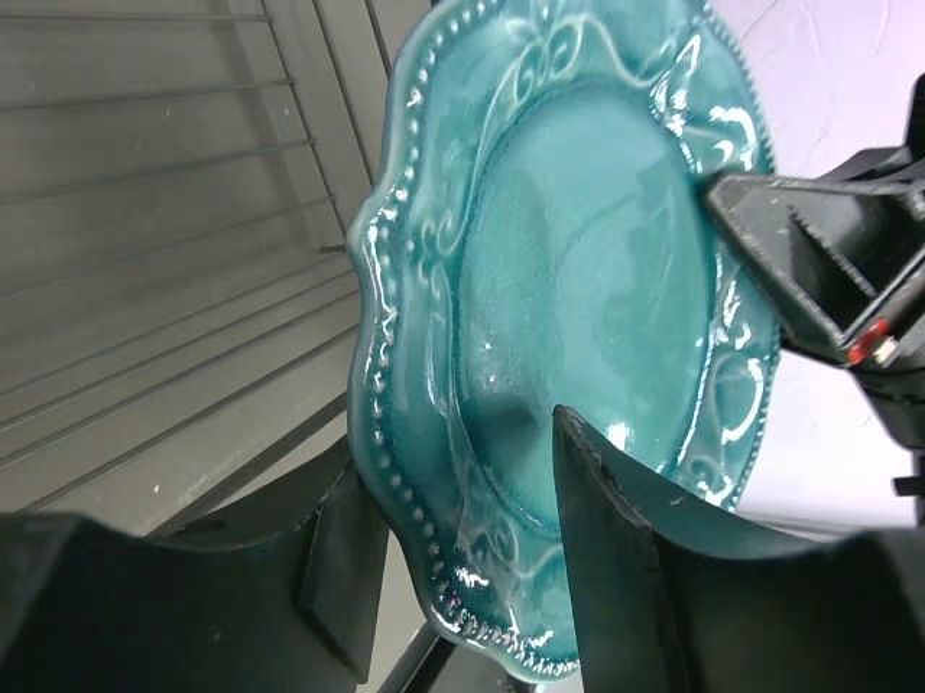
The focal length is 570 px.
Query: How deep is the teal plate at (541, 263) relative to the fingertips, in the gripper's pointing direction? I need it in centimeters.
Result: Estimated 3.3 cm.
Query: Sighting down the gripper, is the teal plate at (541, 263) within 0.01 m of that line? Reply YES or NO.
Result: NO
